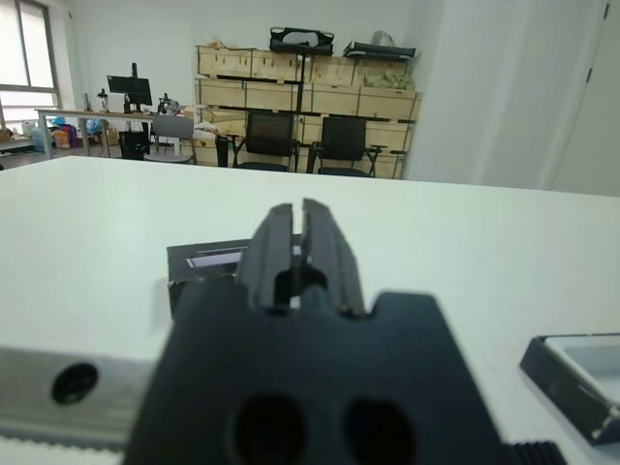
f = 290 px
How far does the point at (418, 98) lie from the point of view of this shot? Close to 232 cm.
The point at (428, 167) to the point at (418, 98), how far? It's about 56 cm.
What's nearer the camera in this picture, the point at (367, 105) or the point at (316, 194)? That's the point at (316, 194).
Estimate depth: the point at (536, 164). Its depth is about 222 cm.
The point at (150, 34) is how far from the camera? Close to 309 cm.
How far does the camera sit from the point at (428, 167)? Somewhere near 236 cm.
